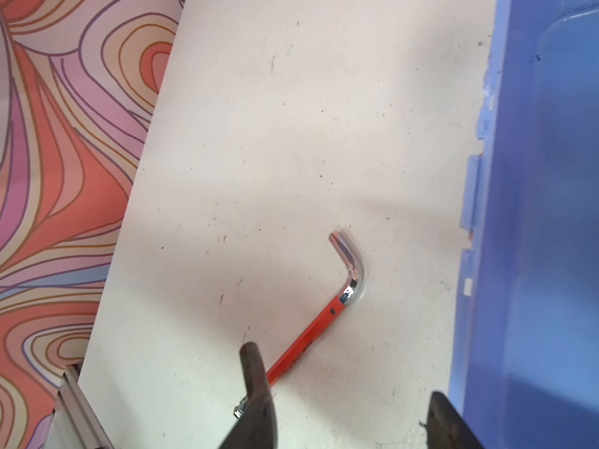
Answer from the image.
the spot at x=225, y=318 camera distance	36.6 cm
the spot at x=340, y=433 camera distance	24.5 cm
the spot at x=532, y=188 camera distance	18.2 cm
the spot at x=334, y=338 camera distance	26.5 cm
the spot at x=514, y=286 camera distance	17.9 cm
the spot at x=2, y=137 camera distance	55.6 cm
